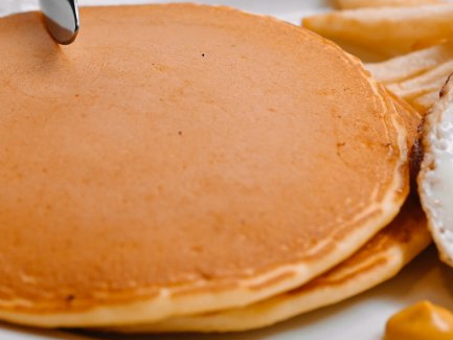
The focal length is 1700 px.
> which is nearer, the french fry @ (400, 25) or the yellow sauce dollop
Answer in JSON.
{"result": "yellow sauce dollop"}
> Estimate the camera's range to the bottom pancake @ (321, 286). Answer in mm. A rough figure will do. Answer in JSON.
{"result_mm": 321}
> Along the viewing direction, how far away is the pancake @ (115, 170)? Answer in mm. A rough figure will do. Answer in JSON.
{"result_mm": 334}
